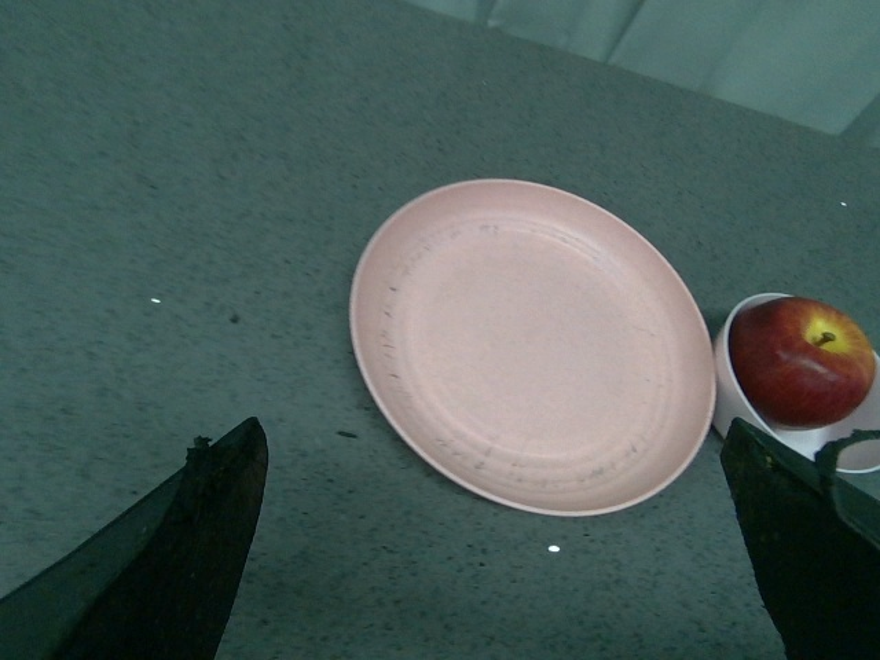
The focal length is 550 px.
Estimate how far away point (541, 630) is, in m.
0.271
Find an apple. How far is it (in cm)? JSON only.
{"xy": [800, 360], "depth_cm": 30.5}
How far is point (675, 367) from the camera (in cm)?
35.3
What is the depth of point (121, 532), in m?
0.070
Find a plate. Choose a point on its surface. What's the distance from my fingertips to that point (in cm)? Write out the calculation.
Where the fingertips would meet: pixel (494, 438), depth ≈ 10.2 cm
Plate: pixel (530, 345), depth ≈ 34.5 cm
Ahead = object depth - fingertip depth = 34.5 - 10.2 = 24.3 cm
Right of the fingertips ≈ 4.7 cm
Down from the fingertips ≈ -1.4 cm
Distance = √(ahead² + right² + down²) = √(24.3² + 4.7² + (-1.4)²) = 24.8 cm
